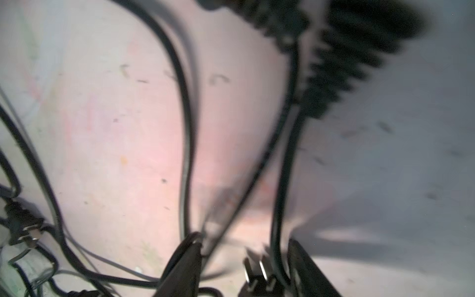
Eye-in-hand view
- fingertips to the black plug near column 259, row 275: 1.1 inches
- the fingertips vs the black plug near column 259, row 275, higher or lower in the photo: higher
